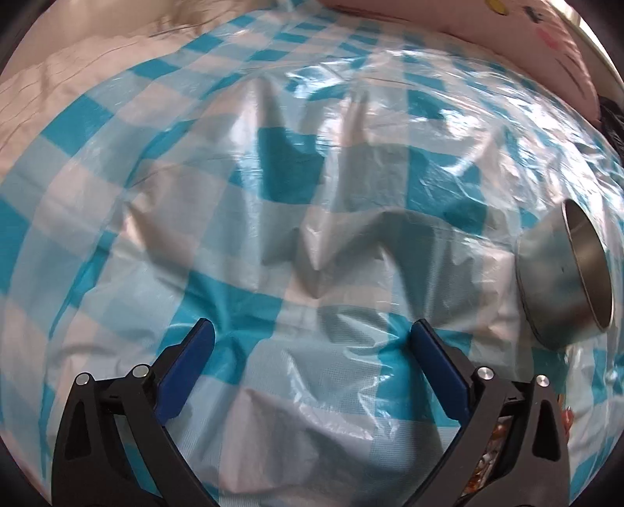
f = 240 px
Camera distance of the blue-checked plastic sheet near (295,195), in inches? 5.5 in
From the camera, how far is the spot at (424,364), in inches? 3.3 in
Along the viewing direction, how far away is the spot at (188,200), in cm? 12.6 cm
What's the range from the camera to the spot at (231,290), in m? 0.120 m
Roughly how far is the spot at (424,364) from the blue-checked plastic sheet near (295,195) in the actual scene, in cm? 11.2 cm
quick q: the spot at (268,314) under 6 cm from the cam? no
